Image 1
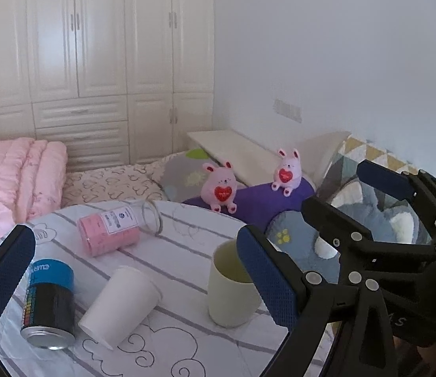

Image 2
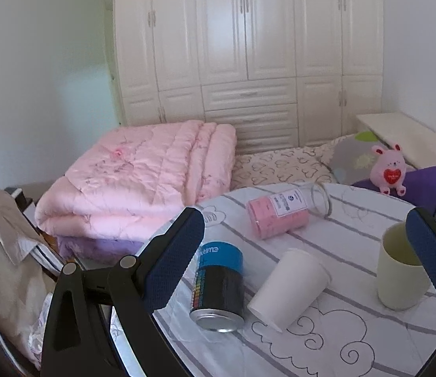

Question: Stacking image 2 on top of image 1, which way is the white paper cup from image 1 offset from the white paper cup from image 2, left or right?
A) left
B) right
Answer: A

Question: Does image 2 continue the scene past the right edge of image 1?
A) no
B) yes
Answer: A

